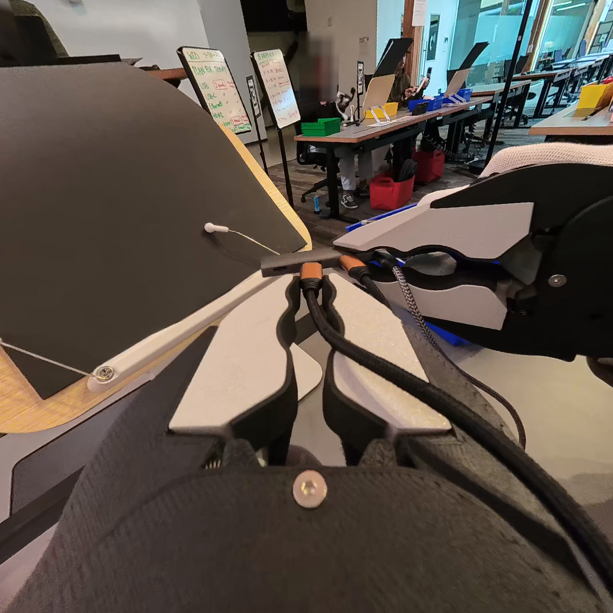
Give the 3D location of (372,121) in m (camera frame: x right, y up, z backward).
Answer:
(0.605, 1.713, -2.476)

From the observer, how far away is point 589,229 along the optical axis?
0.102m

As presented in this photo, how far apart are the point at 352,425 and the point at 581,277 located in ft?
0.390

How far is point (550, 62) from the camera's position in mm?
4623

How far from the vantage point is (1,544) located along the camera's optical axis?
29.3 centimetres

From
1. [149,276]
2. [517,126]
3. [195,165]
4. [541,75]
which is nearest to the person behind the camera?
[149,276]

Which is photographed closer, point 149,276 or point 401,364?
point 401,364

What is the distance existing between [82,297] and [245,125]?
1378mm

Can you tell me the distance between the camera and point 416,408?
0.067m

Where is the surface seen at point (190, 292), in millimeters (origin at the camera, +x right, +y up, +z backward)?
(-115, 13, -268)

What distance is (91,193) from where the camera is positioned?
10.37 inches

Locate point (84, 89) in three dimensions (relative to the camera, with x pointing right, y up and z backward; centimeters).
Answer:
(-26.6, 25.9, -32.4)

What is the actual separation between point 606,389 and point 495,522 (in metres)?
0.438

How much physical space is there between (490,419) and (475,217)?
94mm

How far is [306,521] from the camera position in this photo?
0.150 feet

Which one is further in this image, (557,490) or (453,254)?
(453,254)

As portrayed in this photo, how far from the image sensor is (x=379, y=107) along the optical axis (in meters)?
2.340

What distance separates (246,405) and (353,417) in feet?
0.088

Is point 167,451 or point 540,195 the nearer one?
point 167,451

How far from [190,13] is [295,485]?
5.140 m

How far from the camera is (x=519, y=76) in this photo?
4106mm

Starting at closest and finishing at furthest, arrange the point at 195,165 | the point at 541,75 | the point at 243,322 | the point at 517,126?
the point at 243,322 < the point at 195,165 < the point at 541,75 < the point at 517,126

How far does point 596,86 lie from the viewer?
1.385 metres
